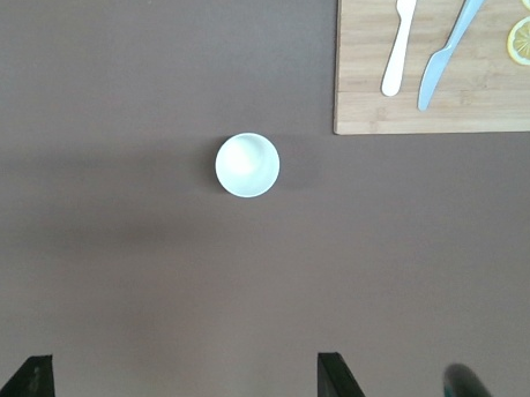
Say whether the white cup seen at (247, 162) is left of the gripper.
No.
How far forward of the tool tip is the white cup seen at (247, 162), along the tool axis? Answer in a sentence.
Along the gripper's pointing direction, the white cup seen at (247, 162) lies ahead of the fingertips by 43.5 cm.
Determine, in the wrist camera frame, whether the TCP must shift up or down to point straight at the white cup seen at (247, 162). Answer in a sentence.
In the camera picture, the jaws need to travel toward the white cup seen at (247, 162) by going up.
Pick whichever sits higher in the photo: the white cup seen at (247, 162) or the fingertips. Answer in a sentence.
In the photo, the white cup seen at (247, 162) appears higher than the fingertips.
